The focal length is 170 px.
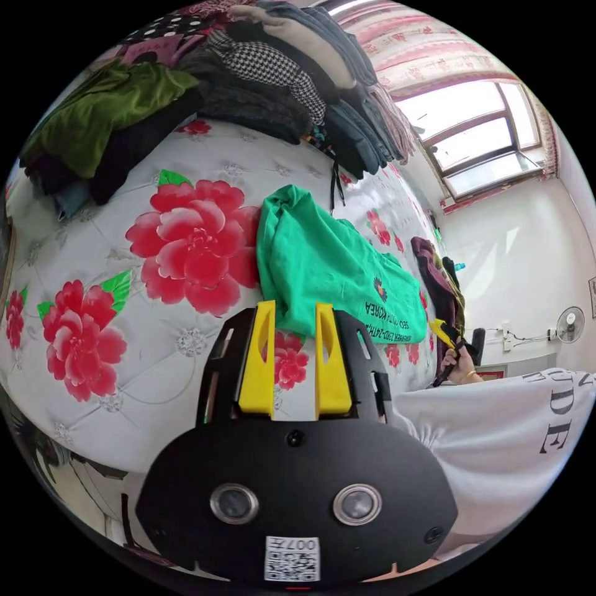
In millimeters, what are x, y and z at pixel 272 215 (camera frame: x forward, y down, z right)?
(217, -117, -36)

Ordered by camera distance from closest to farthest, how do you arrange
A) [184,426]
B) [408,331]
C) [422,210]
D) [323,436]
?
[323,436]
[184,426]
[408,331]
[422,210]

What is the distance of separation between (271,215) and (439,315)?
35.24 inches

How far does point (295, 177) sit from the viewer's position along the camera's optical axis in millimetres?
300

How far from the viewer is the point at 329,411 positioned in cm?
6.0

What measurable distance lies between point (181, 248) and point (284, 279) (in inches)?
4.90

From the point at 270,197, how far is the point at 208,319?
187mm

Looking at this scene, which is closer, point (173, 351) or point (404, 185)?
point (173, 351)

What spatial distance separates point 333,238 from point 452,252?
7.716 ft

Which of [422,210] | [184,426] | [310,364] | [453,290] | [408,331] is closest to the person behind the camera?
[184,426]

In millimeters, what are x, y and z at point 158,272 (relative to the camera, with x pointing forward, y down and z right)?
(146, -31, -149)

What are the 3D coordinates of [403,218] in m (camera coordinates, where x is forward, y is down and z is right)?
(0.729, -0.425, 0.521)

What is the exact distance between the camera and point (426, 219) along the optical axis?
1.405 metres

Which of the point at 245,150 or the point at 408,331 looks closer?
the point at 245,150

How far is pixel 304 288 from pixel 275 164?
0.260m

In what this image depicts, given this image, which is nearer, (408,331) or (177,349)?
(177,349)

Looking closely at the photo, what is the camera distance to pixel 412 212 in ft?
3.135

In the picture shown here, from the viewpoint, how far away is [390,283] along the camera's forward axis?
1.324 ft

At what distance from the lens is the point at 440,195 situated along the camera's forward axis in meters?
1.481

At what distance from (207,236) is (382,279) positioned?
1.178 feet

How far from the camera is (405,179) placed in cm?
130.4

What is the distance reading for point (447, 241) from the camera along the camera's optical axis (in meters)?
1.667

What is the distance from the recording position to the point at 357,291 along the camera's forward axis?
0.264 metres
